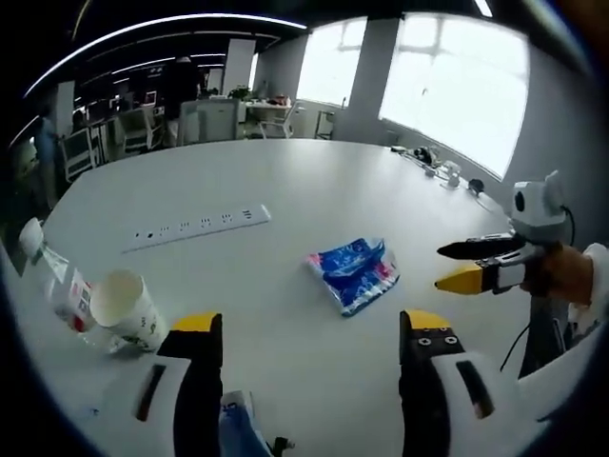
Find the depth of the blue plastic packet near (354, 271). Measure in millimeters. A rough figure will do. Answer in a sentence. Its depth is about 273 mm.
Find the depth of the white table near (314, 186). Measure in millimeters. A rough figure will do. Answer in a sentence. Its depth is about 526 mm.
Find the depth of the surface at (314, 294). Measure in millimeters. A rough figure will do. Answer in a sentence. Its depth is about 262 mm.
Find the depth of the white power strip near (195, 227). Measure in millimeters. A rough figure will do. Answer in a sentence. Its depth is about 322 mm.
Find the depth of the surface at (343, 150). Measure in millimeters. A rough figure will do. Answer in a sentence. Its depth is about 906 mm.
Find the depth of the surface at (380, 373). Measure in millimeters. A rough figure will do. Answer in a sentence. Its depth is about 178 mm.
For this image, determine the depth of the surface at (194, 235). Measure in millimeters. A rough figure will do. Answer in a sentence. It's roughly 304 mm from the lens.
Give me the depth of the surface at (334, 76). Measure in millimeters. A rough figure will do. Tell me briefly. Somewhere near 2789 mm.
